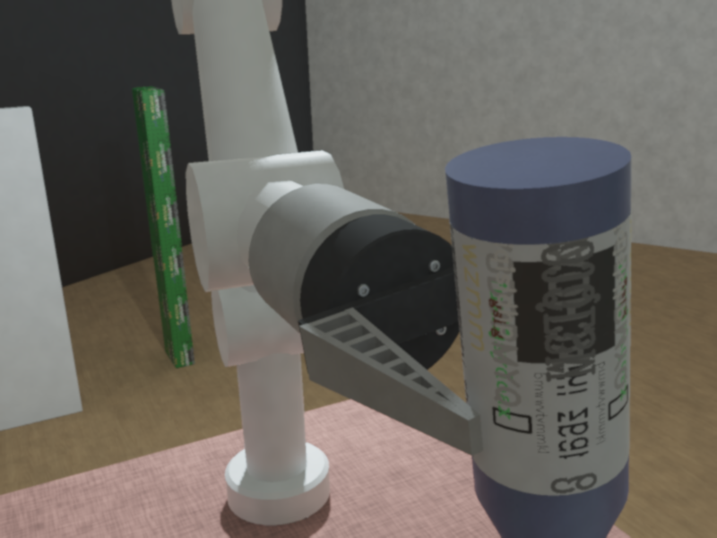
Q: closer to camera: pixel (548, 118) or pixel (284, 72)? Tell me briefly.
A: Pretty sure it's pixel (548, 118).
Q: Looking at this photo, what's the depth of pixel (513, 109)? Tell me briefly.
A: Somewhere near 12.9 ft.
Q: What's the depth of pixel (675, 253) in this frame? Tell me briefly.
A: Roughly 11.7 ft.
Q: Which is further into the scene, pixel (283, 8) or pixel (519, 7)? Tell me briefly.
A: Probably pixel (283, 8).
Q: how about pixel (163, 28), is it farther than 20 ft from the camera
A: No
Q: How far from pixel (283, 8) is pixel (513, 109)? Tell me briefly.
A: Looks like 4.9 ft.
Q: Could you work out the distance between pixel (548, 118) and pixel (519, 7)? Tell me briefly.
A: Estimated: 1.9 ft.
